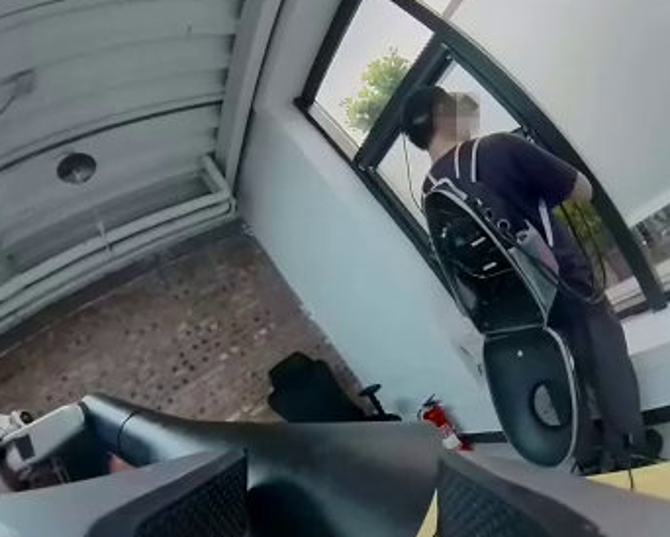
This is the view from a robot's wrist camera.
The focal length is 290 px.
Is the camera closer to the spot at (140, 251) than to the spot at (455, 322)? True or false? False.
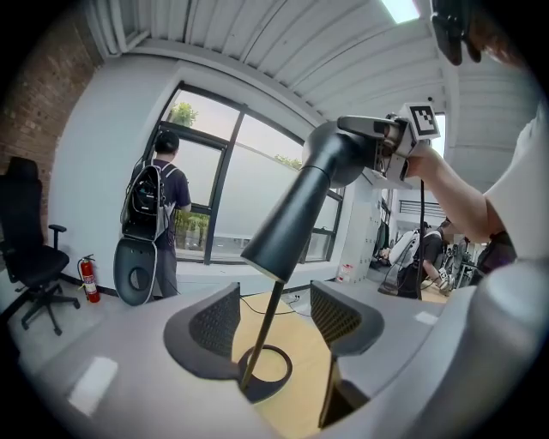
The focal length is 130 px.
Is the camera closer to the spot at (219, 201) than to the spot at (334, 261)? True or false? True.
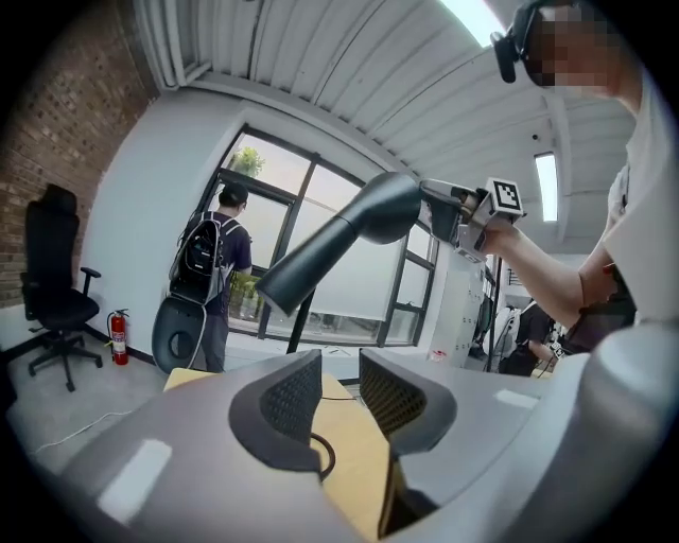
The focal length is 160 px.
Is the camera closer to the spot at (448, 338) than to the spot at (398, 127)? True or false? False.
